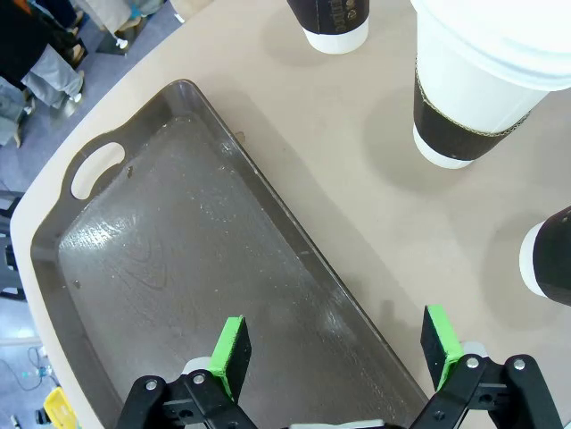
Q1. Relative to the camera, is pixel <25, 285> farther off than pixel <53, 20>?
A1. No

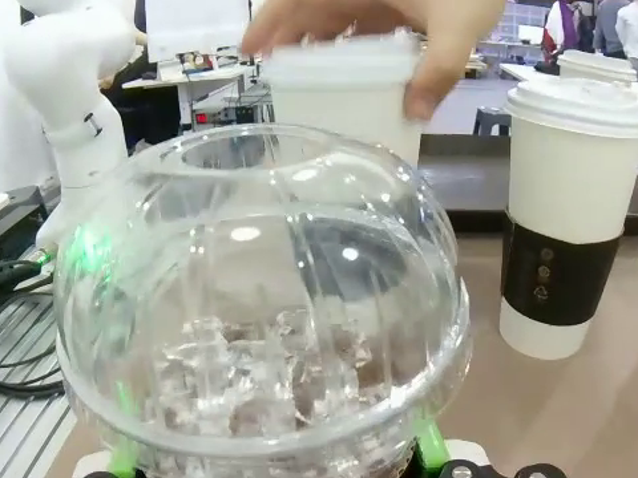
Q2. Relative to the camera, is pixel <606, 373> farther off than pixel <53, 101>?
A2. No

